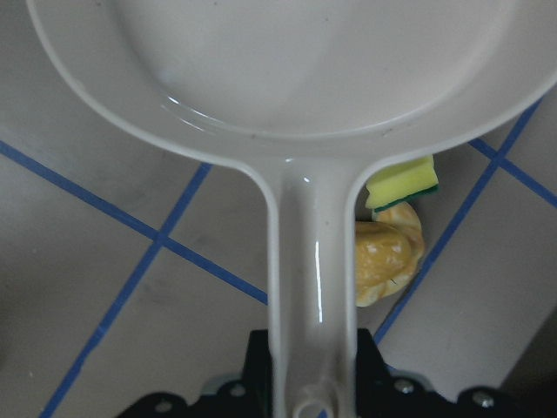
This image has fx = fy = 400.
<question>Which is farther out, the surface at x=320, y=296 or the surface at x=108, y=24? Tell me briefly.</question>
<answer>The surface at x=108, y=24, I'd say.</answer>
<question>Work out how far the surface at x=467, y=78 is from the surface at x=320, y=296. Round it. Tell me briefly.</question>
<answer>Around 4 in.</answer>
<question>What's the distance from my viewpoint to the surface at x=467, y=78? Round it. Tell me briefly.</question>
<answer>About 7 in.</answer>
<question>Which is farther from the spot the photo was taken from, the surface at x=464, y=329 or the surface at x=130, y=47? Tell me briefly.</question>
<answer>I'd go with the surface at x=464, y=329.</answer>
